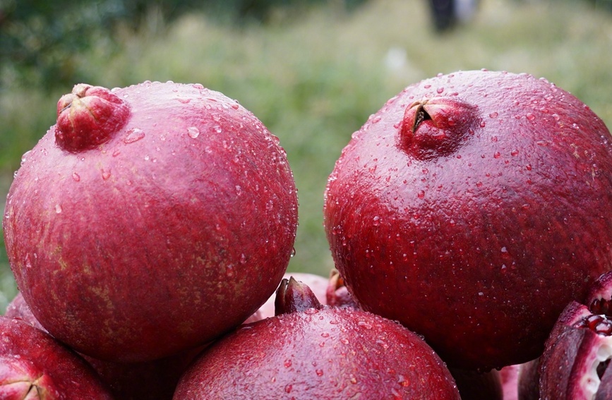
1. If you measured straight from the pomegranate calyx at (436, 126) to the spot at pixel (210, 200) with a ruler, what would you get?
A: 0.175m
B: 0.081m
B
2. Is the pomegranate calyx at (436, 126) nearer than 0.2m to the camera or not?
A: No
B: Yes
A
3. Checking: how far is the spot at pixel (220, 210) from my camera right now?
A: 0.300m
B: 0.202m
A
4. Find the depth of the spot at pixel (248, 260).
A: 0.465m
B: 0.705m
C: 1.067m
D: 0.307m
D
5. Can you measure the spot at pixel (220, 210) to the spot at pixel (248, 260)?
0.019m.
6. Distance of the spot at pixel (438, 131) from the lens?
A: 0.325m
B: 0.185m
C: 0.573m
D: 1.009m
A
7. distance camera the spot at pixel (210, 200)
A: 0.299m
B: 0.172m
A
